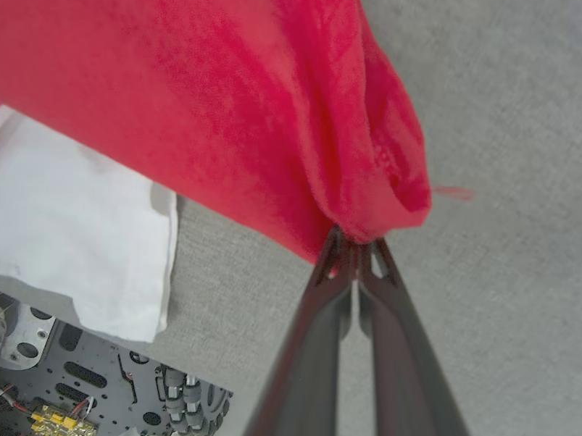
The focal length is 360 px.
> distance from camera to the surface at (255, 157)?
14.5 cm
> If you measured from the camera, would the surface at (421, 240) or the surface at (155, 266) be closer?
the surface at (421, 240)
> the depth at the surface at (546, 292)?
16.6 cm
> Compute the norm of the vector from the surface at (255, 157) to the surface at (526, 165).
11.9 cm
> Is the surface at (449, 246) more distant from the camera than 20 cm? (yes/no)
no
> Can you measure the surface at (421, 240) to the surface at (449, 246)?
1.5 cm
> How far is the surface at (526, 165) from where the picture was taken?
14.5 cm
